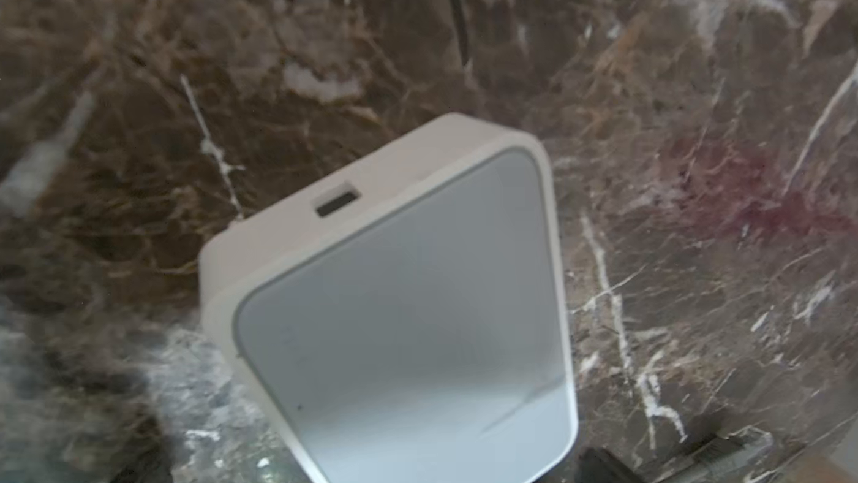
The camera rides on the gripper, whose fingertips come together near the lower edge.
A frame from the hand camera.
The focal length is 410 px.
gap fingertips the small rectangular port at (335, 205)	60 millimeters
